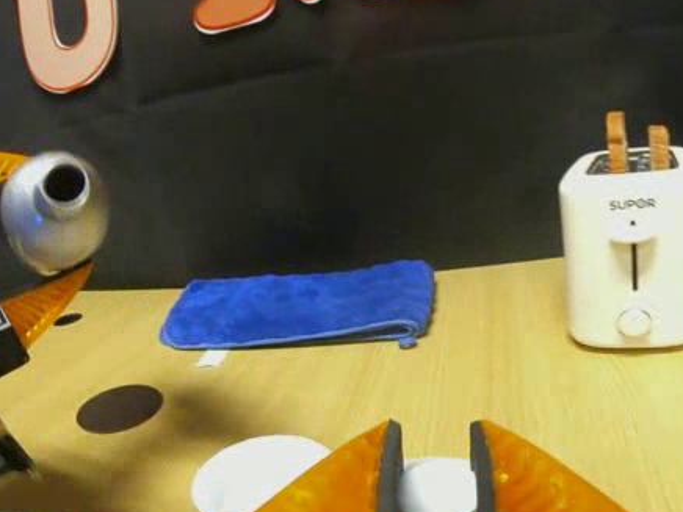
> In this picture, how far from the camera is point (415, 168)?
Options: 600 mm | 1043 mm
600 mm
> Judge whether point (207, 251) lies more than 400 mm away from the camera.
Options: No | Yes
Yes
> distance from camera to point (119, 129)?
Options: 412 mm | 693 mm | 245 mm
693 mm
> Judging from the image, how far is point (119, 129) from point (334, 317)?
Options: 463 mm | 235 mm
463 mm
